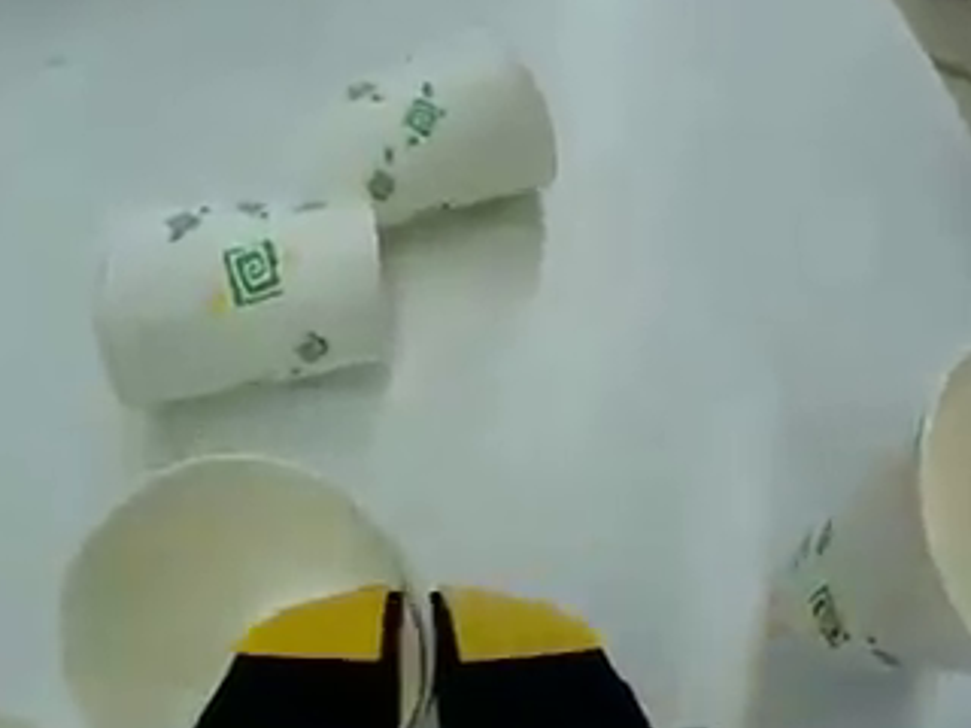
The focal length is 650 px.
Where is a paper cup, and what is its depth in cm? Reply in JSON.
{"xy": [223, 295], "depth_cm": 18.0}
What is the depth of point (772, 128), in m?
0.28
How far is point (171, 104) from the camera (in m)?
0.34
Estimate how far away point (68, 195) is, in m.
0.31
